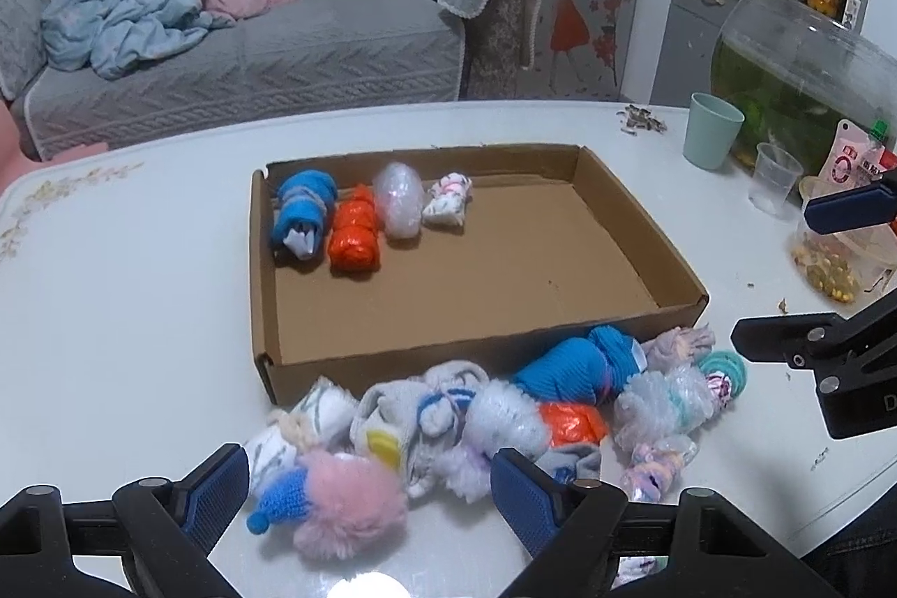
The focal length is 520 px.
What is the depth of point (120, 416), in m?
0.332
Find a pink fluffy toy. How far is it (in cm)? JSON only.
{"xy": [345, 502], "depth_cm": 24.2}
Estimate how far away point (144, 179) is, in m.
0.536
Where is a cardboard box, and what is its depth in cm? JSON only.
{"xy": [554, 253], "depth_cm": 42.7}
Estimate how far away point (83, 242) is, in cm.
46.5
